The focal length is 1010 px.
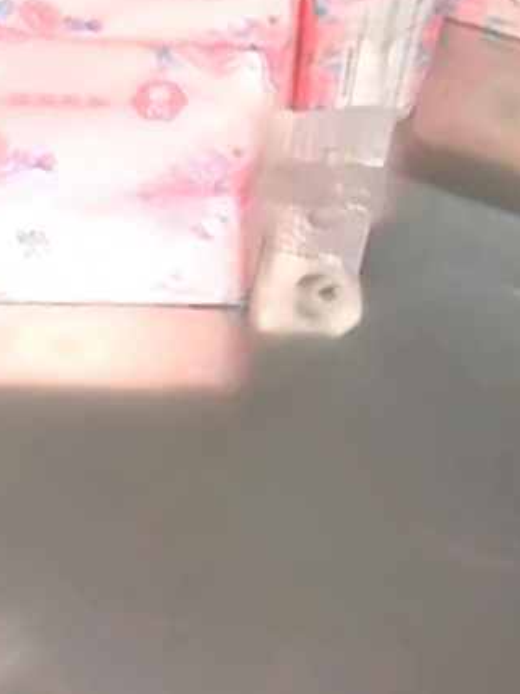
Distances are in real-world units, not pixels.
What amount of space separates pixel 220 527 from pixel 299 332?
16.9 cm

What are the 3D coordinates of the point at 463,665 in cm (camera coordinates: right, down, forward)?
(10.8, 16.9, 52.4)

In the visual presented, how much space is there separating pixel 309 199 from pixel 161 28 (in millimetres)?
125

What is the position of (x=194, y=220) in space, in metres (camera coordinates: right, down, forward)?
(-0.034, -0.065, 0.523)

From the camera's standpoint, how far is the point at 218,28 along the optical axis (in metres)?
0.542

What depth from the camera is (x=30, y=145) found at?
19.42 inches

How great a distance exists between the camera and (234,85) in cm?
52.0

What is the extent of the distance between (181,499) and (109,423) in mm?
76

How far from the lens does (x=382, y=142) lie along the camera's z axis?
53.6 centimetres

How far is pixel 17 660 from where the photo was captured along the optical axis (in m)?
0.519

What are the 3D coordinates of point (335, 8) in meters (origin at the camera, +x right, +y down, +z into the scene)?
(0.042, -0.185, 0.557)

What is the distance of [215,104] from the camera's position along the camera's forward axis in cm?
51.3

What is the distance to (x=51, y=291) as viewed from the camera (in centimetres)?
58.2

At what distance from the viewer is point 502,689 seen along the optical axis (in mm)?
520

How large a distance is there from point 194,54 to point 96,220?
0.099m

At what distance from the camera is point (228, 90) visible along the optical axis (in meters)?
0.518
